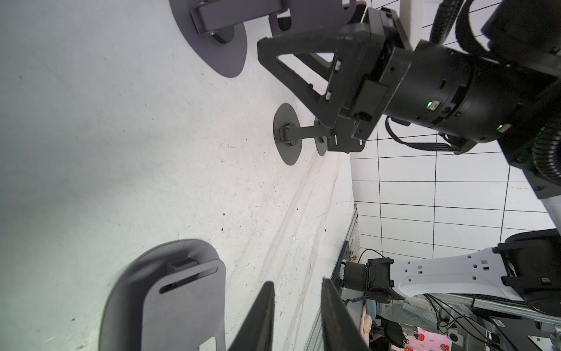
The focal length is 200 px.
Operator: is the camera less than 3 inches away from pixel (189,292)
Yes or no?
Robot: No.
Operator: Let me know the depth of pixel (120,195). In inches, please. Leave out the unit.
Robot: 4.6
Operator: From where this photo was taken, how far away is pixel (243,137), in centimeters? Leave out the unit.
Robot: 21.4
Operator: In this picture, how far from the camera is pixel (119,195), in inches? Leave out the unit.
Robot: 4.6
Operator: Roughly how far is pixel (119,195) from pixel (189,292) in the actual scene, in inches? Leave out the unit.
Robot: 2.9
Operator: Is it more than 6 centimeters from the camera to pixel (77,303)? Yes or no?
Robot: Yes.
